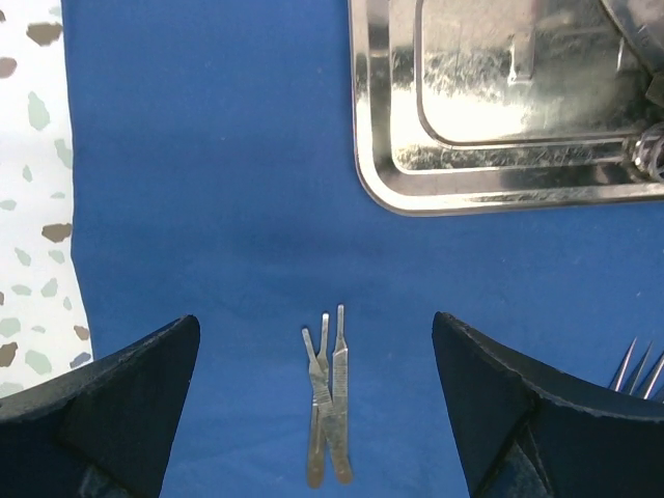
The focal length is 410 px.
**Checking: how far is pixel (522, 197) from my camera right now?**
22.9 cm

**Does the gap between the lens and pixel (486, 232) exceed 50 cm? Write 1 for yes and 0 for no.**
0

**Estimate how far from the lens pixel (312, 288) is.**
24.2 cm

**Would you say pixel (64, 128) or pixel (472, 406) is farther from the camera?**
pixel (64, 128)

**Give me the depth of pixel (29, 359).**
25.8 cm

**Let me know the depth of pixel (627, 344).**
25.3 cm

**Please compute the straight-line distance between pixel (627, 344) and pixel (312, 288).**
20.2 cm

